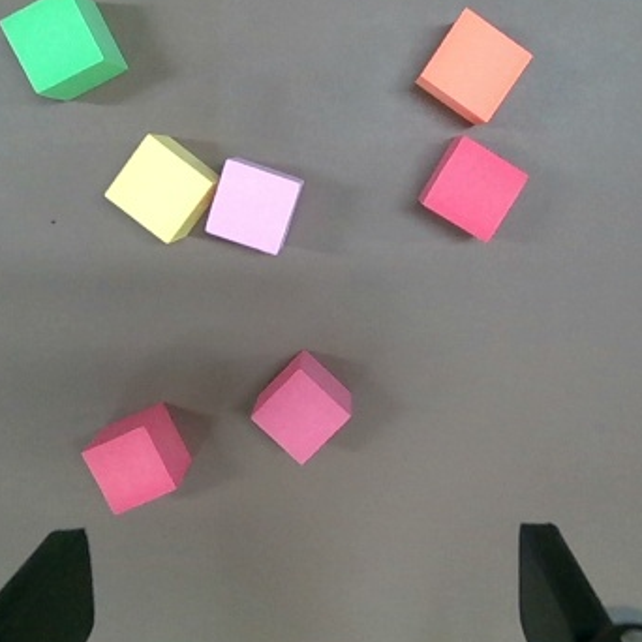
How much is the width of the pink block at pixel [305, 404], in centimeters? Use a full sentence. The real width of the pink block at pixel [305, 404] is roughly 6.5 centimeters.
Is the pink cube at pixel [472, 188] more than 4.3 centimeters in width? Yep
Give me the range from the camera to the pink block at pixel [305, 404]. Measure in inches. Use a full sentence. The pink block at pixel [305, 404] lies at roughly 23.1 inches from the camera.
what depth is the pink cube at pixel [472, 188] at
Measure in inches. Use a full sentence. The pink cube at pixel [472, 188] sits 21.9 inches from the camera.
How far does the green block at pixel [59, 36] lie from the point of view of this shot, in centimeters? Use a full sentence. From the viewpoint of this photo, the green block at pixel [59, 36] is 54.4 centimeters away.
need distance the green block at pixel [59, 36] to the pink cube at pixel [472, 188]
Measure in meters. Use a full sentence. The estimated distance from the pink cube at pixel [472, 188] to the green block at pixel [59, 36] is 0.333 meters.
